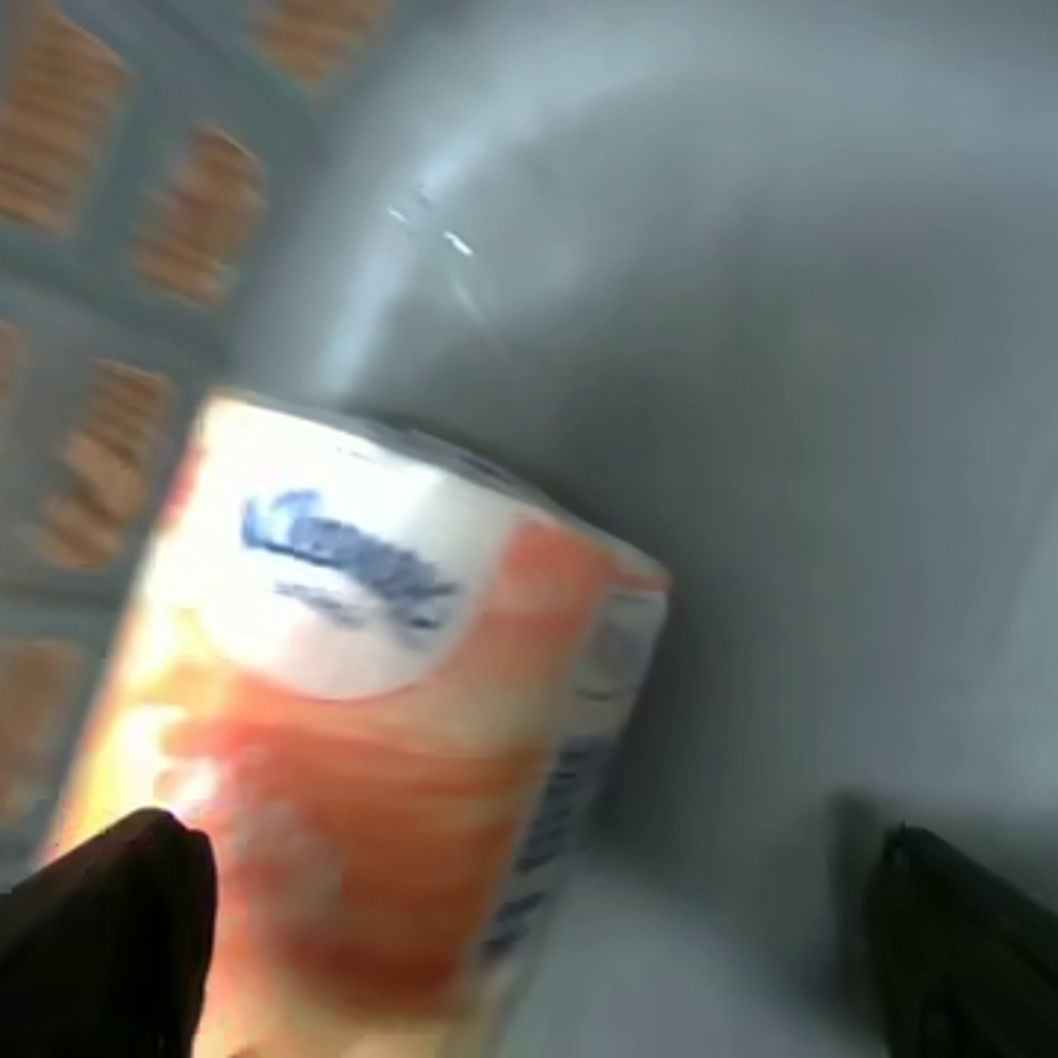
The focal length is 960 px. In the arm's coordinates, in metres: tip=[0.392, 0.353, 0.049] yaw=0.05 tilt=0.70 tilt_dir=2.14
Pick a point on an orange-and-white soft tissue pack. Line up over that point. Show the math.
Orange-and-white soft tissue pack: at (368, 721)
Going straight down, the gripper lands at: (599, 833)
Error right in the image ≈ -0.013 m
Error up in the image ≈ 0.015 m
Image right, in the arm's axes = (cos(yaw), sin(yaw)) = (cos(0.05), sin(0.05)) = (0.999, 0.050)
Image up, in the arm's axes = (-sin(yaw), cos(yaw)) = (-0.050, 0.999)
Move = error right * image right + error up * image up = -0.013 * (0.999, 0.050) + 0.015 * (-0.050, 0.999) = (-0.014, 0.014) m
Target = tip + move = (0.392, 0.353) + (-0.014, 0.014) = (0.378, 0.367) m
Distance to move = sqrt((-0.014)^2 + 0.014^2) = 0.01980 m
Lined up to begin with (within 0.02 m)? 0.01980 < 0.02, so yes
